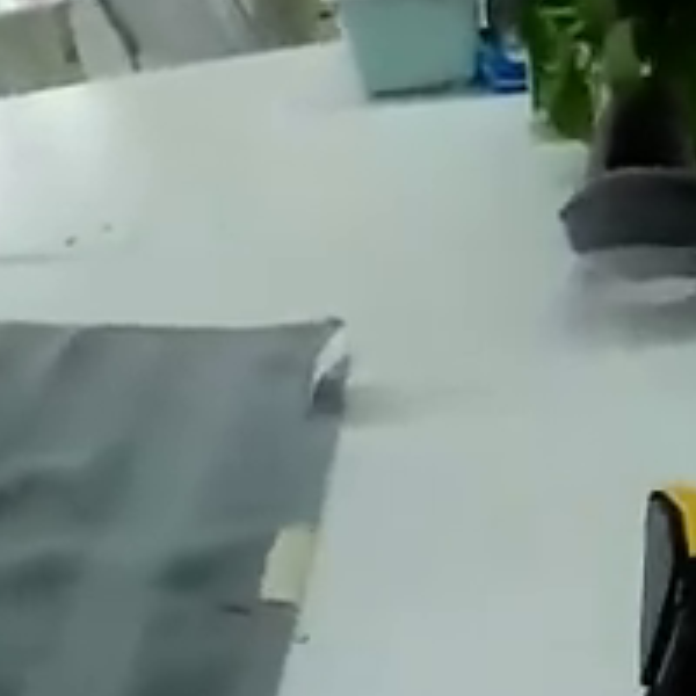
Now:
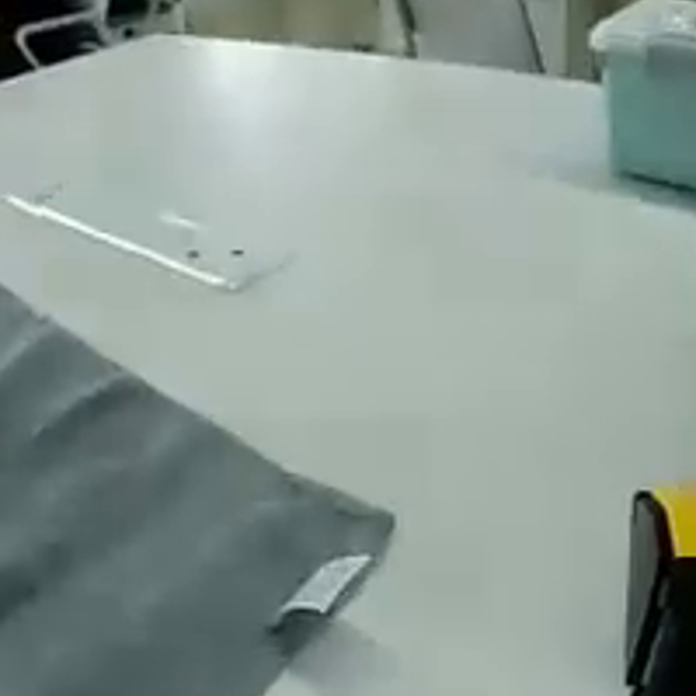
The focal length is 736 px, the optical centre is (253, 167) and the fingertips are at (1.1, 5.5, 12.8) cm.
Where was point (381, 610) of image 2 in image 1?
[376, 368]
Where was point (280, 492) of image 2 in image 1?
[254, 339]
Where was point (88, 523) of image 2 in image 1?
[136, 412]
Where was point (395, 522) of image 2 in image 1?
[342, 321]
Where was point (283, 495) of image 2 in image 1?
[258, 339]
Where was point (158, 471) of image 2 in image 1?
[163, 362]
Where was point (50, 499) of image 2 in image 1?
[89, 414]
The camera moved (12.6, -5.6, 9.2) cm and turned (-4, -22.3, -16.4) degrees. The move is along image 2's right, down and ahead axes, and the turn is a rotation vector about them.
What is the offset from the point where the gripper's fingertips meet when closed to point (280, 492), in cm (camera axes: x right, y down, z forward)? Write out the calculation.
Same point in image 1: (254, 339)
Lens distortion: significant, but it mostly cancels in the depth
Without the rotation = (254, 339) rotated by (4, 22.3, 16.4) degrees = (503, 331)
Parallax in x = 503 - 280 = 223 px
Pixels from centre = 503 - 253 = 250 px
Depth = (focal length * move right - pixels from centre * move ahead) / parallax = (736 * 12.6 - 250 * 9.2) / 223 = (9273.6 - 2300) / 223 = 6973.6 / 223 = 31.3 cm
Right of the camera ≈ 1.2 cm
Down from the camera ≈ 14.9 cm
From the fingertips = (right, down, depth) - fingertips = (1.2, 14.9, 31.3) - (1.1, 5.5, 12.8) = (0.1, 9.4, 18.5) cm
Between the fingers? no
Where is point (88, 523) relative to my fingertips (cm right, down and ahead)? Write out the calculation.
Same point in image 1: (136, 412)
Lens distortion: significant, but it mostly cancels in the depth
Without the rotation = (136, 412) rotated by (4, 22.3, 16.4) degrees = (365, 355)
Parallax in x = 365 - 88 = 277 px
Pixels from centre = 365 - 253 = 112 px
Depth = (focal length * move right - pixels from centre * move ahead) / parallax = (736 * 12.6 - 112 * 9.2) / 277 = (9273.6 - 1030.4) / 277 = 8243.2 / 277 = 29.8 cm
Right of the camera ≈ -7.4 cm
Down from the camera ≈ 16.1 cm
From the fingertips = (right, down, depth) - fingertips = (-7.4, 16.1, 29.8) - (1.1, 5.5, 12.8) = (-8.5, 10.6, 17.0) cm
Between the fingers? no
